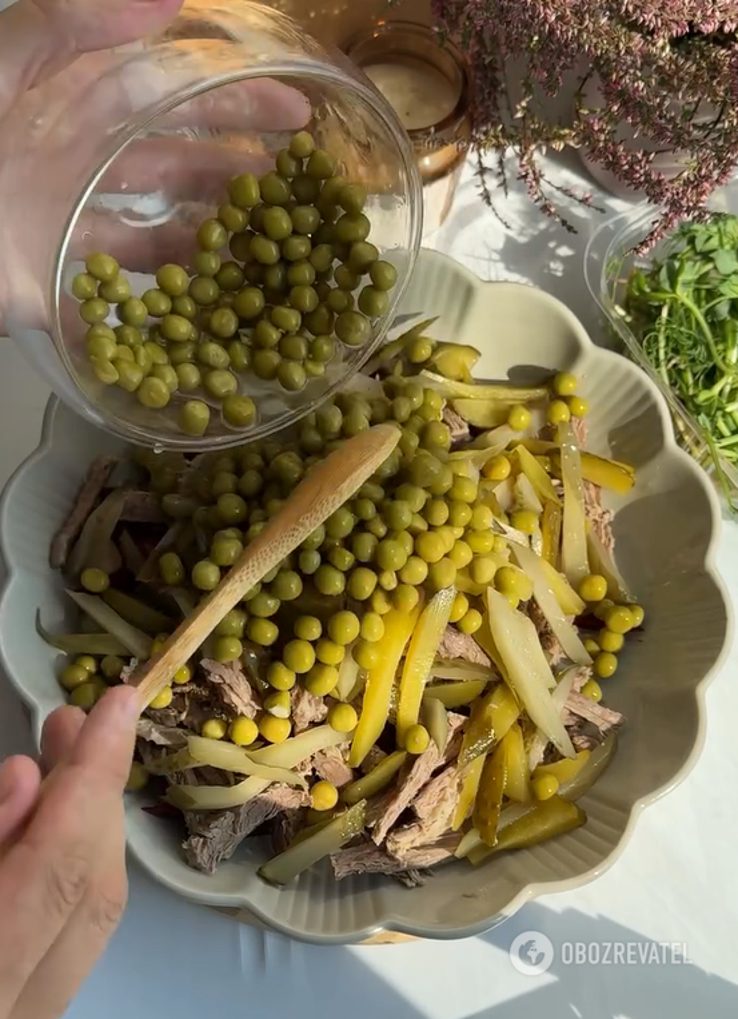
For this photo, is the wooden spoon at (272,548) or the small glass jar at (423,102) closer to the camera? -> When the wooden spoon at (272,548) and the small glass jar at (423,102) are compared by distance to the camera, the closer is the wooden spoon.
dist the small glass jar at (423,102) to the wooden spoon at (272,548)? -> In the real scene, the small glass jar at (423,102) and the wooden spoon at (272,548) are separated by 239 mm, point to point.
